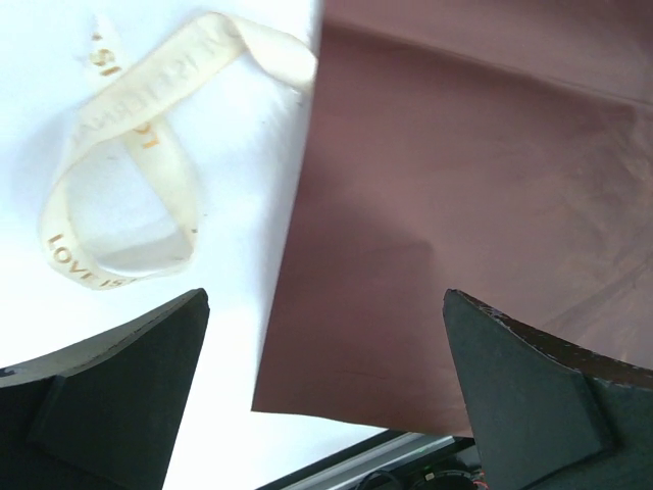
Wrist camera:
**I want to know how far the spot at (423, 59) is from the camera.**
20.9cm, roughly.

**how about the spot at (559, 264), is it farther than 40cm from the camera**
no

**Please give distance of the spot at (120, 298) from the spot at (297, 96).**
approx 16.2cm

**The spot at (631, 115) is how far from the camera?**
I'd estimate 23.9cm.

